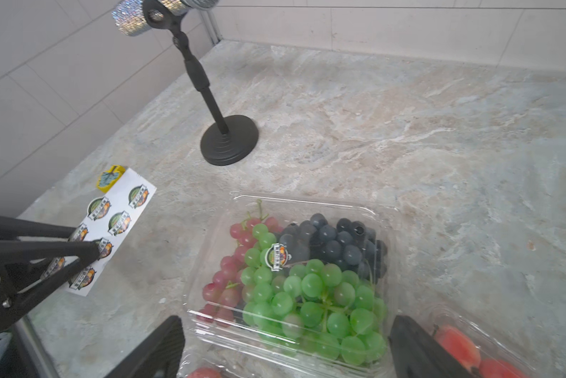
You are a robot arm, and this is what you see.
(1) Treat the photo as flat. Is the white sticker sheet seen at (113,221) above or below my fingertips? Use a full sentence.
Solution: In the photo, the white sticker sheet seen at (113,221) is above the fingertips.
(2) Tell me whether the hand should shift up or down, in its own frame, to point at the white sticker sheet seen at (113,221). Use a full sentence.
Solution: To aim directly at the white sticker sheet seen at (113,221), the end effector must shift, in its own frame, down.
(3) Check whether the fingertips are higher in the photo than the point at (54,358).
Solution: Yes.
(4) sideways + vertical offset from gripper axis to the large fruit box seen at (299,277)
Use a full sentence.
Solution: The alignment correction needed for the large fruit box seen at (299,277) in the gripper's frame is 1.1 cm to the right and 8.0 cm down.
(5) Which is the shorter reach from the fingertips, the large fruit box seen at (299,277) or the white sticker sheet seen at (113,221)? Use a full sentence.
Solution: Measured against the large fruit box seen at (299,277) and the white sticker sheet seen at (113,221), the gripper tips sit closer to the large fruit box.
